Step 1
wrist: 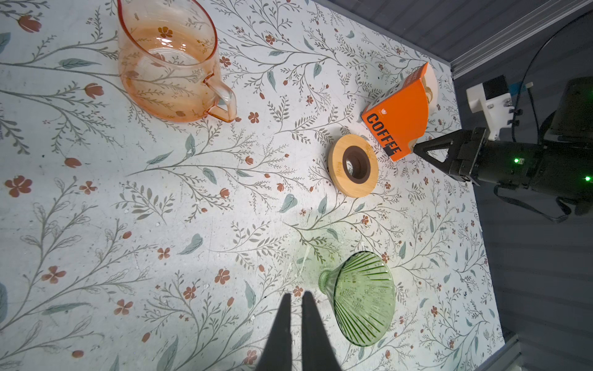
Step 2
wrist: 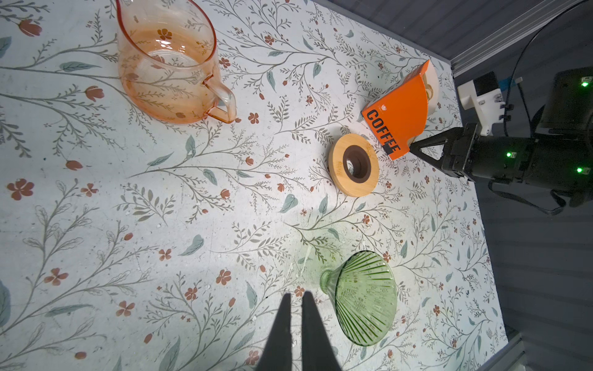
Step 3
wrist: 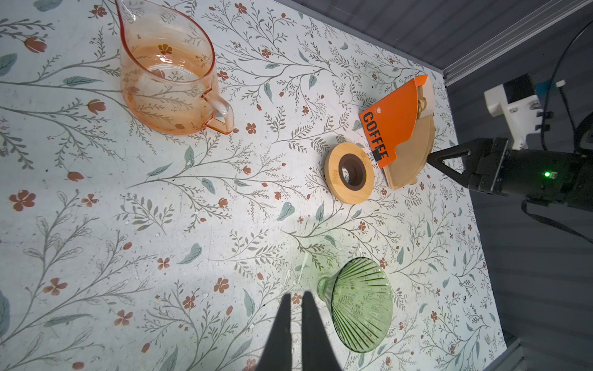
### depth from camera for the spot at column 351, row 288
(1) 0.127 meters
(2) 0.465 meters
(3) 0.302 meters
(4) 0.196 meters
3

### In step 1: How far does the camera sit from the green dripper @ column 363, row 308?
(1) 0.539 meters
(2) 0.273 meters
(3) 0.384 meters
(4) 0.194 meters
2

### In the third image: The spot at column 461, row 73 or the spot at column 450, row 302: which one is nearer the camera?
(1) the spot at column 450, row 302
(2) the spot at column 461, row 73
1

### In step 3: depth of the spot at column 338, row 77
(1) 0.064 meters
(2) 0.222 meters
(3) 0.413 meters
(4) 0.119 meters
3

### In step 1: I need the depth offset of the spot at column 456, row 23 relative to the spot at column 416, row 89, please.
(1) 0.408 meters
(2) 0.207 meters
2

